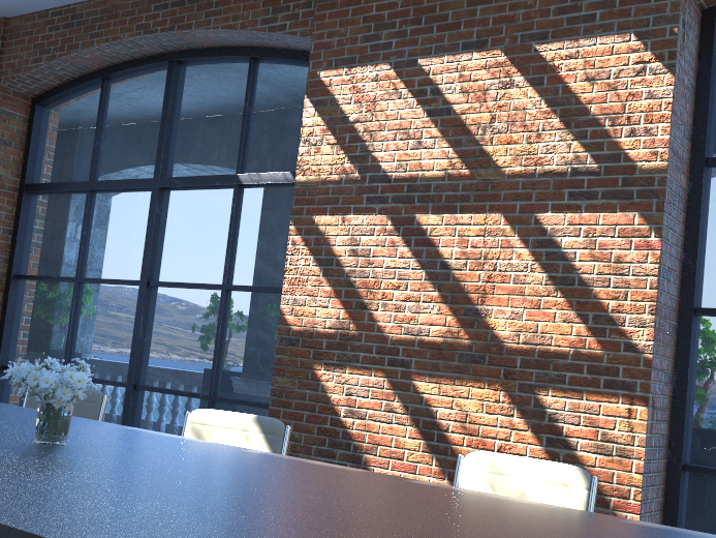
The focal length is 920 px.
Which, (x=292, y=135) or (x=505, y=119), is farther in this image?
(x=292, y=135)

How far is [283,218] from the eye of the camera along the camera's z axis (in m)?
6.71

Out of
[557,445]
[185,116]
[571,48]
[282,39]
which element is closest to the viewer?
[557,445]

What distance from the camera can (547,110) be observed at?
5.12 metres

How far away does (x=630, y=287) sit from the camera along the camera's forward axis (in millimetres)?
4702

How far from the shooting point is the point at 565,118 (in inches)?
199

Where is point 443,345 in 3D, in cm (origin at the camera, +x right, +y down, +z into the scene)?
(49, 44, 526)

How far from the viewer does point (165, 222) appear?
741 cm

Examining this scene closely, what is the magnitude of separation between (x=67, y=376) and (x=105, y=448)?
12.0 inches

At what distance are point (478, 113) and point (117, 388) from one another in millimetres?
3869

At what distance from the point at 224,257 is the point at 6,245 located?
2599mm

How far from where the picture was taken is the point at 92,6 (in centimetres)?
764

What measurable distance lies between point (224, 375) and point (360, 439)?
1683mm

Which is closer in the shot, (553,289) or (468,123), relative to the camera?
(553,289)

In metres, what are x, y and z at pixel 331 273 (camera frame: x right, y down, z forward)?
(-0.17, 0.03, 5.79)

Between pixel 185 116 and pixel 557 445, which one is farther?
pixel 185 116

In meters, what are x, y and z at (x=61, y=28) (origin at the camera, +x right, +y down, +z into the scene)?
(-2.53, -2.05, 7.83)

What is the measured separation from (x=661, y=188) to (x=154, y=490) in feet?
10.8

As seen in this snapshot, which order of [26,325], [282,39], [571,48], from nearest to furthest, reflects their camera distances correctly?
[571,48]
[282,39]
[26,325]

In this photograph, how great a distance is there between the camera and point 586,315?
4812mm

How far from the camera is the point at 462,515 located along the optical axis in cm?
251

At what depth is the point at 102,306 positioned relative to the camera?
25.2ft

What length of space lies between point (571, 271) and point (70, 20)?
5063 mm
